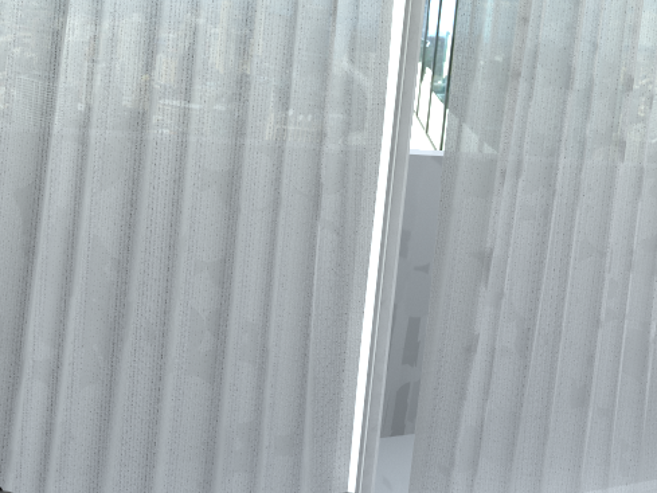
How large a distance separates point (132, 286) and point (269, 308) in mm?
384

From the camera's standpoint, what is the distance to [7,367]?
9.11 feet

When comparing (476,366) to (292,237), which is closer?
(292,237)

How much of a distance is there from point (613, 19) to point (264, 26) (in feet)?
3.86

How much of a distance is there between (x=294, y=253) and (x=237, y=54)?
55 cm

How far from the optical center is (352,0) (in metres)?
3.09

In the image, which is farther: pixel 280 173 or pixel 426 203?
pixel 426 203

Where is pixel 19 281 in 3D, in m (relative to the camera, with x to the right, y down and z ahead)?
(-0.68, 0.08, 2.75)

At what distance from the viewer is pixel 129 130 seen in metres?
2.84

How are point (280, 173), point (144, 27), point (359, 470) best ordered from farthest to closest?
point (359, 470) → point (280, 173) → point (144, 27)

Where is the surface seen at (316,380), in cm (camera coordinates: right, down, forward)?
(-3, 37, 329)

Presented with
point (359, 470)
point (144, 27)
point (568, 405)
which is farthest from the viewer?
point (568, 405)

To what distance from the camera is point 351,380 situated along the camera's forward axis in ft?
10.9

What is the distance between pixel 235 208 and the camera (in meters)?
2.99

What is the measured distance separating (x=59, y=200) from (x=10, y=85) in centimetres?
28

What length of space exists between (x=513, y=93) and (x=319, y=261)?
73 centimetres

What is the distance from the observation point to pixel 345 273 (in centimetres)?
325

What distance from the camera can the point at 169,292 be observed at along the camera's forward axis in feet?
9.76

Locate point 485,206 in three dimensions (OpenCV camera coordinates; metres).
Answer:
(0.45, -0.12, 3.37)

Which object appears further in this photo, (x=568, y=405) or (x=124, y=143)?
(x=568, y=405)

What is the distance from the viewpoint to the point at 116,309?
2890mm

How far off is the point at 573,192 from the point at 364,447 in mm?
989

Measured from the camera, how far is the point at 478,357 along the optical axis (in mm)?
3518
